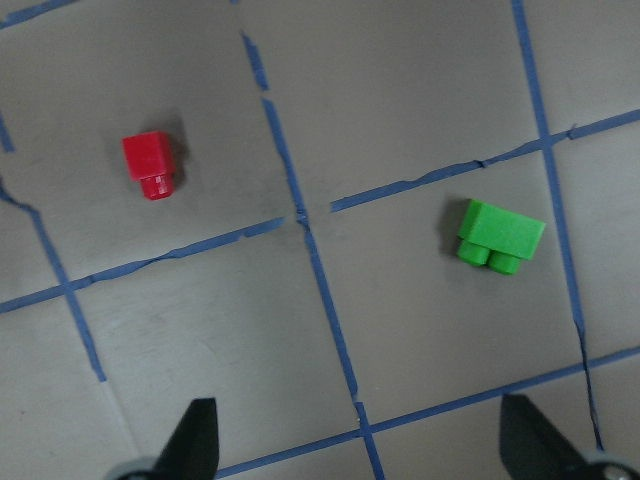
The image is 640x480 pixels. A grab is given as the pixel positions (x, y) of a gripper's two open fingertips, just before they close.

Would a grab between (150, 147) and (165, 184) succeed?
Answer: No

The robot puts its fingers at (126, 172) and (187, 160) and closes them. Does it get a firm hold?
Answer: Yes

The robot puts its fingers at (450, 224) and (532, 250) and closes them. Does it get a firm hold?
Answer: Yes

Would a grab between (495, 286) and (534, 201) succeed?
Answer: Yes

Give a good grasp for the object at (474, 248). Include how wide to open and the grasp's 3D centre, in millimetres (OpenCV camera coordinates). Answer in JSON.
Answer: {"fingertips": [[467, 272], [514, 201]], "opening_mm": 80, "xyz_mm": [161, -2, 444]}

